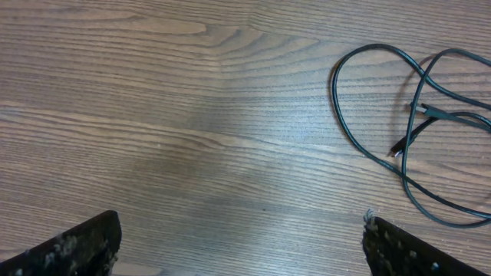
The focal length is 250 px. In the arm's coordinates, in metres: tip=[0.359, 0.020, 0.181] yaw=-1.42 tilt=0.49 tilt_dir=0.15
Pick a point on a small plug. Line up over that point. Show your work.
Small plug: pixel (399, 150)
Going straight down, the gripper lands at: (245, 174)
Error right in the picture: about 0.174 m
Error up in the picture: about 0.027 m
Picture right, in the arm's axes = (cos(yaw), sin(yaw)) = (cos(-1.42), sin(-1.42)) = (0.150, -0.989)
Picture up, in the arm's axes = (-sin(yaw), cos(yaw)) = (0.989, 0.150)
Move = error right * picture right + error up * picture up = 0.174 * (0.150, -0.989) + 0.027 * (0.989, 0.150) = (0.053, -0.168) m
Target = tip + move = (0.359, 0.020) + (0.053, -0.168) = (0.412, -0.148) m
Distance to move = sqrt(0.053^2 + (-0.168)^2) = 0.176 m
Lined up before moving (within 0.02 m)? 0.176 >= 0.02, so no
